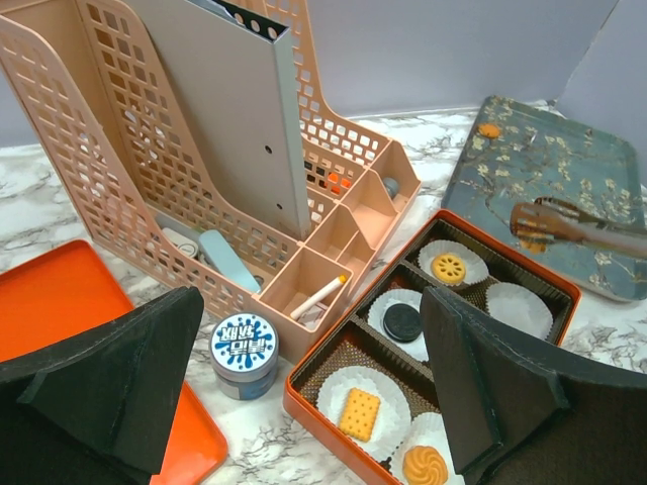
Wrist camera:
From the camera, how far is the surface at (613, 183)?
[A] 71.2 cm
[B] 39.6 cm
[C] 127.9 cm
A
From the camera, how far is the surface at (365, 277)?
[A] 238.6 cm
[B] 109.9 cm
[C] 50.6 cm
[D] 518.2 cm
C
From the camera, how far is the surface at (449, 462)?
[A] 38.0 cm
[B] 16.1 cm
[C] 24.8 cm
A
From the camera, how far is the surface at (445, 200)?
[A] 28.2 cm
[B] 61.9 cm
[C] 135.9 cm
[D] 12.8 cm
B
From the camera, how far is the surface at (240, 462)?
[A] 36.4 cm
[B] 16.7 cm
A
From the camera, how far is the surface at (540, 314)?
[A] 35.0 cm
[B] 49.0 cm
B
